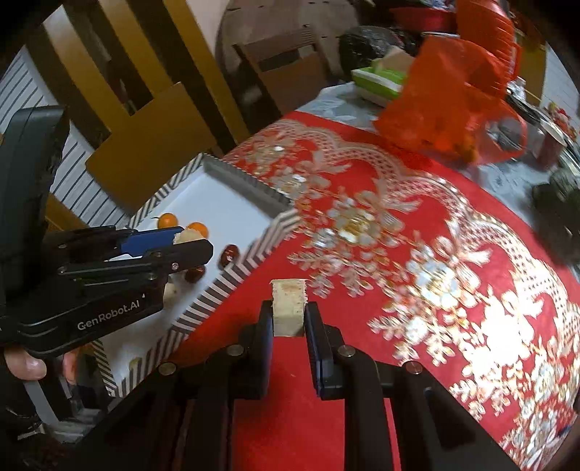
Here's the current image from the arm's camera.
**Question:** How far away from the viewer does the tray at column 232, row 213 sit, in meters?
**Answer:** ~0.285 m

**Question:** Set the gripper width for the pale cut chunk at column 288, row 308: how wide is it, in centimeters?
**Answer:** ~1.5 cm

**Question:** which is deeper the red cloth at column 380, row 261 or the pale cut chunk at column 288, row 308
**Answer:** the red cloth

